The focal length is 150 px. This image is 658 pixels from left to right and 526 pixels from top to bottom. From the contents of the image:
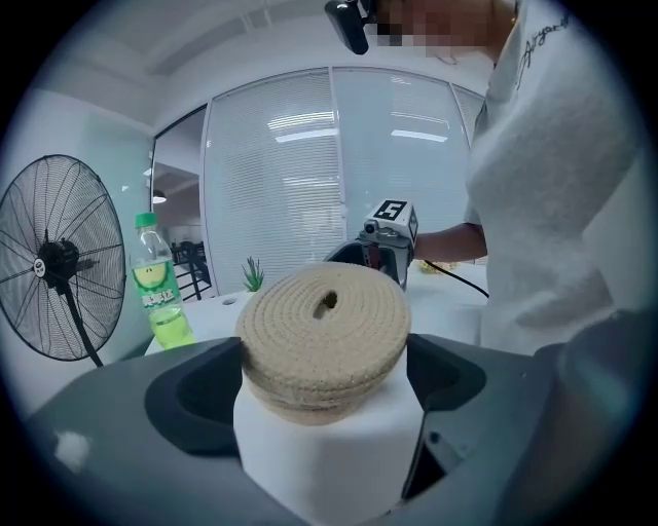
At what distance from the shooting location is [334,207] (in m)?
1.014

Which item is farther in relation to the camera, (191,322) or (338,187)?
(338,187)

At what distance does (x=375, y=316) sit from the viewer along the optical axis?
0.109 metres

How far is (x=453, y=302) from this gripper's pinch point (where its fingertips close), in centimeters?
39.6

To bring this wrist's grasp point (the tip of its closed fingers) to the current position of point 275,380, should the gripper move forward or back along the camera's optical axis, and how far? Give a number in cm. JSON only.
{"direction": "back", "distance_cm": 3.4}

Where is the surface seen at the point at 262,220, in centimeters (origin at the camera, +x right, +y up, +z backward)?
(-48.9, 30.3, -105.6)

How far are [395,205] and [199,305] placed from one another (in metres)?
0.616

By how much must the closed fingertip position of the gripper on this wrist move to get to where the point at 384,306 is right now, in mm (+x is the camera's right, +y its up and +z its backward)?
(34, 18, -6)

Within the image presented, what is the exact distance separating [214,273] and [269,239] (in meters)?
0.631

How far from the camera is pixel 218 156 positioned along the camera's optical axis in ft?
3.145

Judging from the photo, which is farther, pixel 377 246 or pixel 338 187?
pixel 338 187

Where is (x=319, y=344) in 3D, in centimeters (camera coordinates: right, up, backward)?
(-0.7, -5.5, -9.5)

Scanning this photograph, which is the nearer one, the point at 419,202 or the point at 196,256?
the point at 419,202

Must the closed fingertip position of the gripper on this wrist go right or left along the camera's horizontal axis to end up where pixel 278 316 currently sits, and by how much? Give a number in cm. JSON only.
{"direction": "left", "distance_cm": 4.6}

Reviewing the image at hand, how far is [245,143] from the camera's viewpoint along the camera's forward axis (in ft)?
3.075

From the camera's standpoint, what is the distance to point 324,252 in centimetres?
107.8

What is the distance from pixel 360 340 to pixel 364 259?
227 millimetres

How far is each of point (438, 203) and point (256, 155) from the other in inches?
55.08

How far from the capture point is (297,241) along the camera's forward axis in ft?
3.529

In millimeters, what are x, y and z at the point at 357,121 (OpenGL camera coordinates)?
(196, 1006, -875)

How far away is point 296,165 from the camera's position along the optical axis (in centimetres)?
96.8

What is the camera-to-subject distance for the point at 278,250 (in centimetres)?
109.5

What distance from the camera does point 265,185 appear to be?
3.294 ft

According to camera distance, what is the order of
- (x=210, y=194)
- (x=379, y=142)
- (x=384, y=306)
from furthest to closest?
(x=210, y=194) → (x=379, y=142) → (x=384, y=306)

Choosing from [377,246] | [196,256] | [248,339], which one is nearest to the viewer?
[248,339]

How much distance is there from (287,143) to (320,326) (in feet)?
4.133

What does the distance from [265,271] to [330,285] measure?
3.658ft
